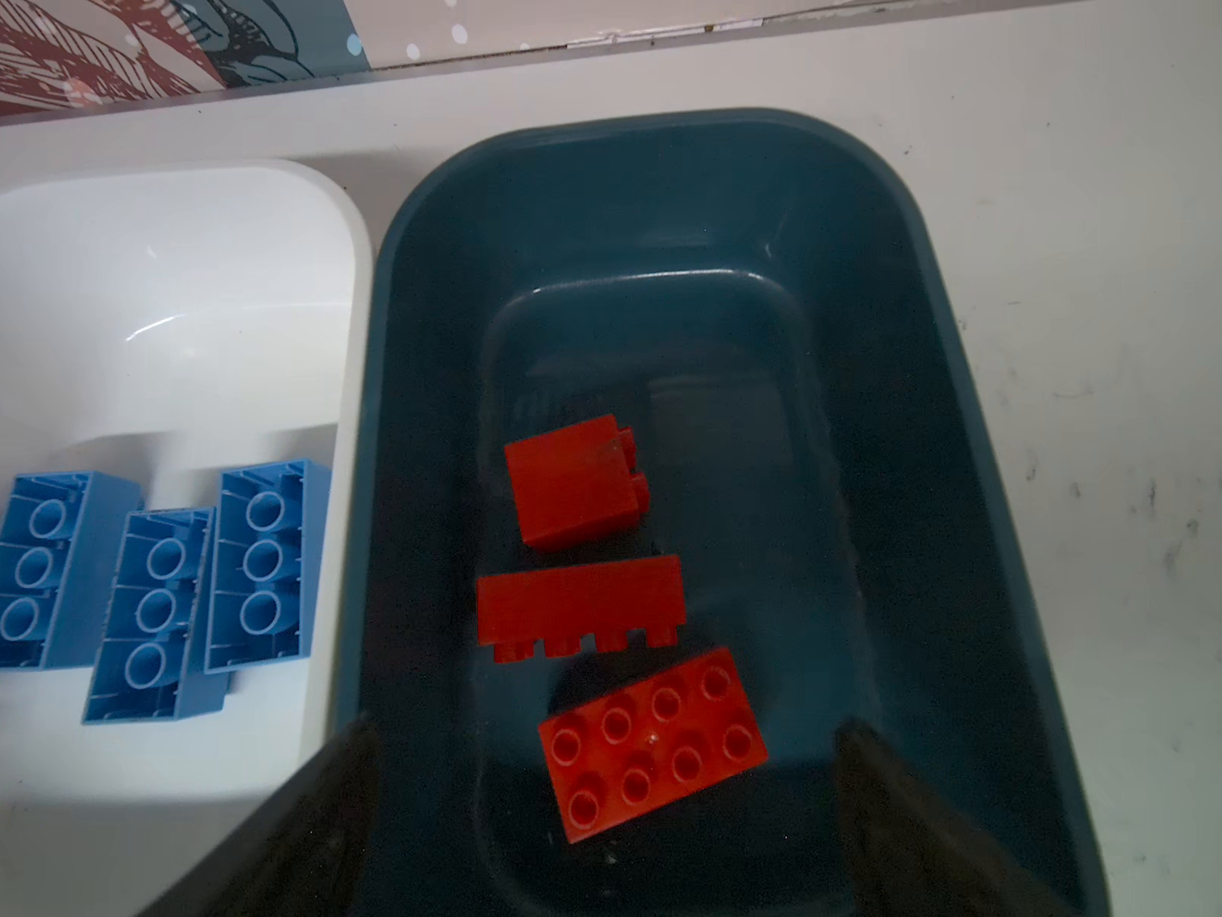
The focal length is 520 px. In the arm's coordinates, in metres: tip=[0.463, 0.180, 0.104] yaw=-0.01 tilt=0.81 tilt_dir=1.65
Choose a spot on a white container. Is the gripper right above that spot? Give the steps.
White container: pixel (123, 322)
Spot straight below the gripper: (623, 703)
Gap right in the image ~ -0.208 m
Gap up in the image ~ 0.136 m
Image right, in the arm's axes = (cos(yaw), sin(yaw)) = (cos(-0.01), sin(-0.01)) = (1.000, -0.010)
Image up, in the arm's axes = (-sin(yaw), cos(yaw)) = (0.010, 1.000)
Move = gap right * image right + gap up * image up = -0.208 * (1.000, -0.010) + 0.136 * (0.010, 1.000) = (-0.207, 0.138) m
Goal = tip + move = (0.463, 0.180) + (-0.207, 0.138) = (0.256, 0.318) m
Length of the move = sqrt((-0.207)**2 + 0.138**2) = 0.249 m
Lined up (within 0.02 m)? 0.249 >= 0.02, so no
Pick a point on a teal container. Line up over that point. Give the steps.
Teal container: pixel (683, 275)
Spot straight below the gripper: (623, 703)
Gap right in the image ~ 0.026 m
Gap up in the image ~ 0.151 m
Image right, in the arm's axes = (cos(yaw), sin(yaw)) = (cos(-0.01), sin(-0.01)) = (1.000, -0.010)
Image up, in the arm's axes = (-sin(yaw), cos(yaw)) = (0.010, 1.000)
Move = gap right * image right + gap up * image up = 0.026 * (1.000, -0.010) + 0.151 * (0.010, 1.000) = (0.028, 0.151) m
Goal = tip + move = (0.463, 0.180) + (0.028, 0.151) = (0.491, 0.331) m
Length of the move = sqrt(0.028**2 + 0.151**2) = 0.154 m
Lined up to begin with (within 0.02 m)? 0.154 >= 0.02, so no
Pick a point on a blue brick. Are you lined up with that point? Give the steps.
Blue brick: pixel (46, 584)
Spot straight below the gripper: (623, 703)
Gap right in the image ~ -0.200 m
Gap up in the image ~ 0.035 m
Image right, in the arm's axes = (cos(yaw), sin(yaw)) = (cos(-0.01), sin(-0.01)) = (1.000, -0.010)
Image up, in the arm's axes = (-sin(yaw), cos(yaw)) = (0.010, 1.000)
Move = gap right * image right + gap up * image up = -0.200 * (1.000, -0.010) + 0.035 * (0.010, 1.000) = (-0.200, 0.037) m
Goal = tip + move = (0.463, 0.180) + (-0.200, 0.037) = (0.263, 0.217) m
Length of the move = sqrt((-0.200)**2 + 0.037**2) = 0.203 m
Lined up (within 0.02 m)? 0.203 >= 0.02, so no
